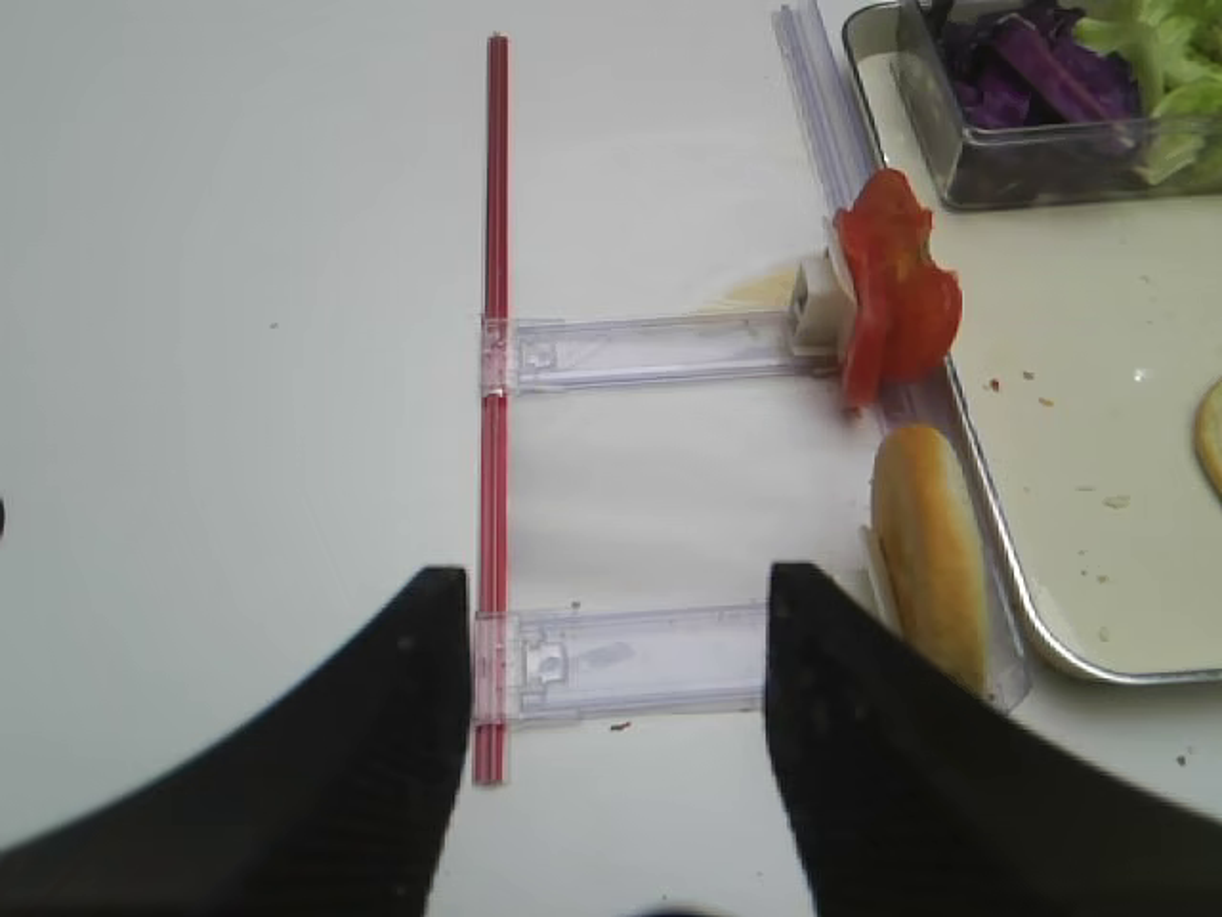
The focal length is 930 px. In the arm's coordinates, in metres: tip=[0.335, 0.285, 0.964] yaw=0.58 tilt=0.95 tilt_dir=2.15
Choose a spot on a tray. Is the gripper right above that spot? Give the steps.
Tray: at (1089, 348)
Where the gripper would land: (612, 867)
Offset right in the picture ≈ 0.204 m
Offset up in the picture ≈ 0.196 m
Picture right, in the arm's axes = (cos(yaw), sin(yaw)) = (cos(0.58), sin(0.58)) = (0.836, 0.548)
Picture up, in the arm's axes = (-sin(yaw), cos(yaw)) = (-0.548, 0.836)
Move = offset right × picture right + offset up × picture up = 0.204 × (0.836, 0.548) + 0.196 × (-0.548, 0.836) = (0.063, 0.276) m
Goal = tip + move = (0.335, 0.285) + (0.063, 0.276) = (0.398, 0.561) m
Length of the move = √(0.063² + 0.276²) = 0.283 m
Lined up (within 0.02 m)? 0.283 ≥ 0.02, so no
